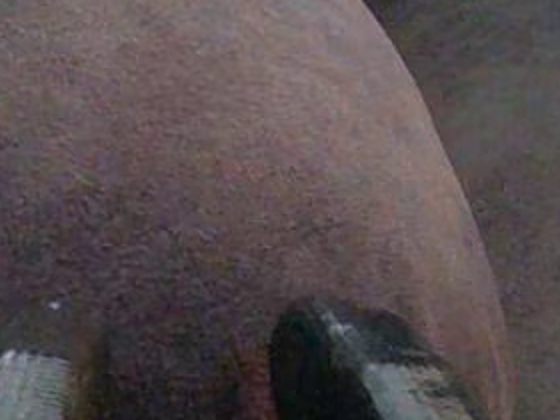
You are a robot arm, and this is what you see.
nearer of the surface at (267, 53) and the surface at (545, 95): The surface at (267, 53)
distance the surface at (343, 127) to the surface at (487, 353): 54mm
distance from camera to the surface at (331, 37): 203mm
